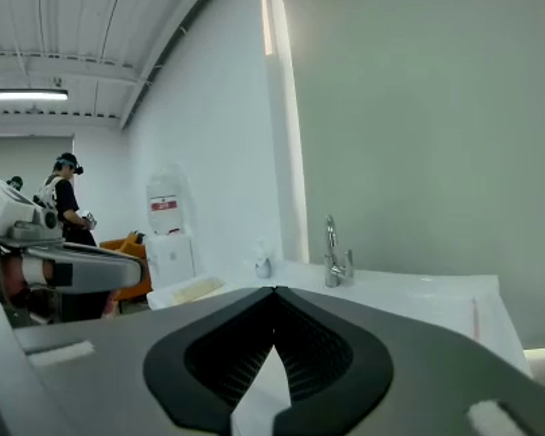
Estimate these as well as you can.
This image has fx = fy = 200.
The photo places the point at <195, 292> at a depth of 72.6 cm.
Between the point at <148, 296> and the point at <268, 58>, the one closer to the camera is the point at <148, 296>.
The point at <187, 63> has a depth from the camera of 134.0 cm.
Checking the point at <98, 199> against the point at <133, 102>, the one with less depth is the point at <133, 102>.
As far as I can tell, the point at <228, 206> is 113.0 cm from the camera.
